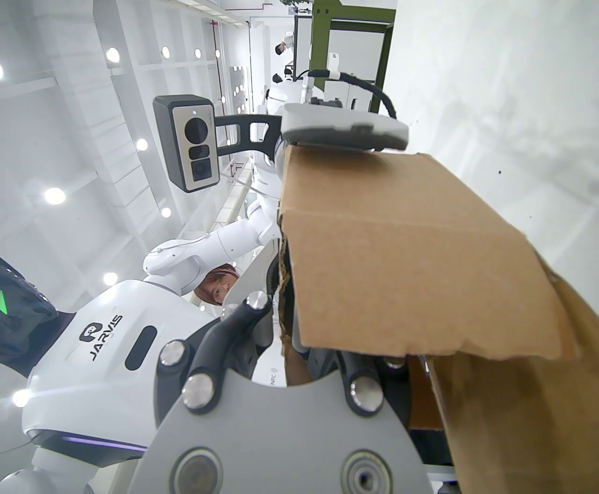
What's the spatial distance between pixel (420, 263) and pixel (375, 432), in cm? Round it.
4 cm

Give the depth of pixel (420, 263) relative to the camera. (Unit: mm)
60 mm

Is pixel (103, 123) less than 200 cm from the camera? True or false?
False

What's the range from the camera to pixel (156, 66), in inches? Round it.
153 in

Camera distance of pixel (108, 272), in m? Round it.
3.78 m

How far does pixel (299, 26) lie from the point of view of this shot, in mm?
1178 mm

